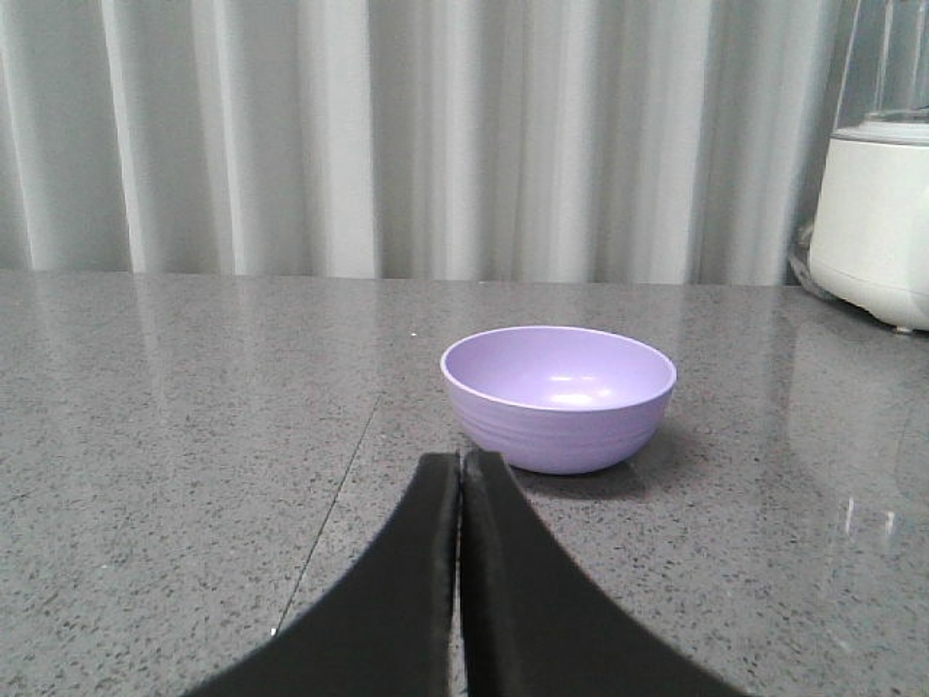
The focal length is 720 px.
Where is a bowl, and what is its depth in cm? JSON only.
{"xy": [561, 397], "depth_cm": 46.1}
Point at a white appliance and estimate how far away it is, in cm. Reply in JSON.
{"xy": [874, 219], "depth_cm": 63.4}
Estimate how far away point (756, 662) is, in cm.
27.3
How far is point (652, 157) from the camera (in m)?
0.810
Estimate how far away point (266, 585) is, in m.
0.314
